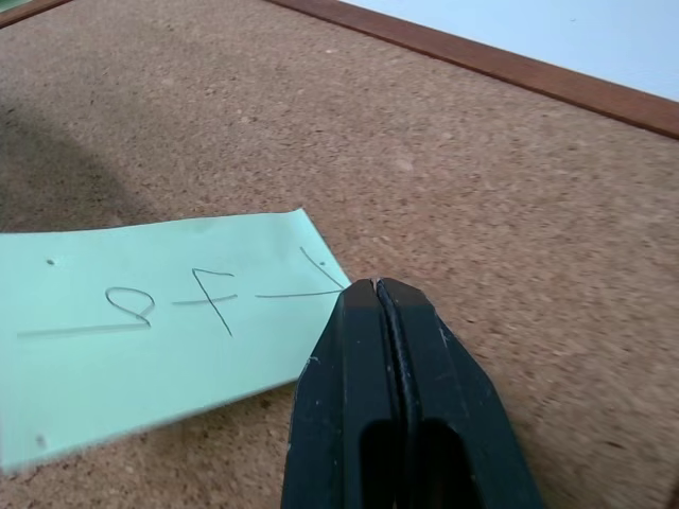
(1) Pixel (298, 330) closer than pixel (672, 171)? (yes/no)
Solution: Yes
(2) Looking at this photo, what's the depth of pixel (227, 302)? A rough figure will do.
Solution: 11 cm
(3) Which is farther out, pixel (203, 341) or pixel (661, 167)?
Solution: Pixel (661, 167)
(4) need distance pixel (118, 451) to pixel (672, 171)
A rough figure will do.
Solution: 17 cm
